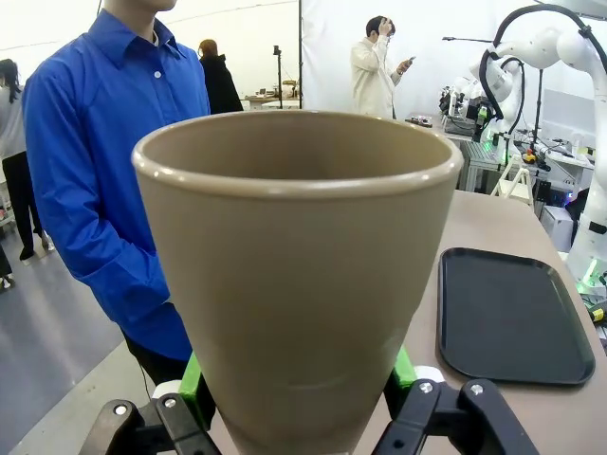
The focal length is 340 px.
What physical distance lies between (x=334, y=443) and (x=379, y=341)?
0.053 m

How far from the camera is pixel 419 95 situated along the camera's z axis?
9.141 feet

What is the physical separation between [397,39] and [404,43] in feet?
0.223

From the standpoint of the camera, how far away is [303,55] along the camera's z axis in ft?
8.815

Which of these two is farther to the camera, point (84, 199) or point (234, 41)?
point (234, 41)

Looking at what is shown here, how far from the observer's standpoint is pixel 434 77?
106.29 inches

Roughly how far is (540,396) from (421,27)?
3.146 metres

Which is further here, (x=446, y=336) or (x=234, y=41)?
(x=234, y=41)

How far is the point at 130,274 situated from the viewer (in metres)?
0.499

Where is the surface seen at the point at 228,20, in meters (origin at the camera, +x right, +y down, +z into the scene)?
(-1.164, -3.367, 4.718)

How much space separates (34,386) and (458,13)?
13.552 ft

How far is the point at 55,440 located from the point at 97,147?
4.620 feet

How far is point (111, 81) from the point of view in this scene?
1.505ft

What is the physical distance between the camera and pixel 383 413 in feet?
1.148

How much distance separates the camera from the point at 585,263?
0.725 m

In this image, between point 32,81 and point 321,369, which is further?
point 32,81

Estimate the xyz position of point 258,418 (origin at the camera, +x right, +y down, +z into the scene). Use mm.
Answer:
(-12, 52, 86)

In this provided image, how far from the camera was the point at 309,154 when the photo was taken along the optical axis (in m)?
0.115

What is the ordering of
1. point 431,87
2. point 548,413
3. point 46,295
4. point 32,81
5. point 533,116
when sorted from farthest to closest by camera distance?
point 431,87 > point 533,116 > point 46,295 > point 32,81 > point 548,413

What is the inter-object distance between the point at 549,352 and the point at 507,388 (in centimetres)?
10.7

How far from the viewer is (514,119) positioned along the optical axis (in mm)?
1842

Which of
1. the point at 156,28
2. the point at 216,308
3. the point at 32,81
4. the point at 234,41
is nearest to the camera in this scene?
the point at 216,308

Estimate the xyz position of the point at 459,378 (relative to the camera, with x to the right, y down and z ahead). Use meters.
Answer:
(0.203, 0.189, 0.381)
